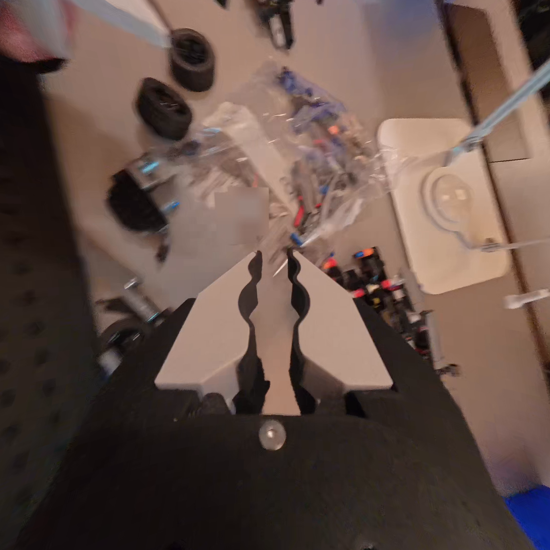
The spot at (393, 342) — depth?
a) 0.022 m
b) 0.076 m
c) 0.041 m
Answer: b)
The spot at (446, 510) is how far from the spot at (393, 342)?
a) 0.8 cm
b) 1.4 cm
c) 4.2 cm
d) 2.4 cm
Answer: c)
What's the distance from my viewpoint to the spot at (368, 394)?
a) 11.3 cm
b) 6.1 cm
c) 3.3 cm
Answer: b)
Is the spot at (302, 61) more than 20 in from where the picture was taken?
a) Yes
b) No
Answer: b)
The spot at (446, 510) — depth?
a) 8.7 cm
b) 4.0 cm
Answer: b)
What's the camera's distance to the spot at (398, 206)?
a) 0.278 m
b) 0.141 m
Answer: a)
